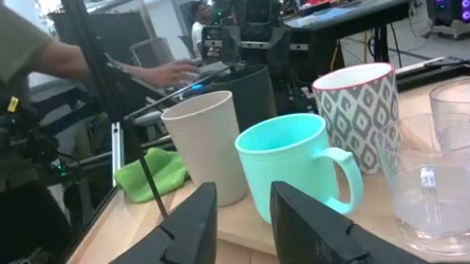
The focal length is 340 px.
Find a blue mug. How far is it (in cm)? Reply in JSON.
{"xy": [287, 164], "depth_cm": 28.8}
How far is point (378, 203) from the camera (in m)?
0.33
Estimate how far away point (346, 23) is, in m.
1.04
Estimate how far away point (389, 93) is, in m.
0.34
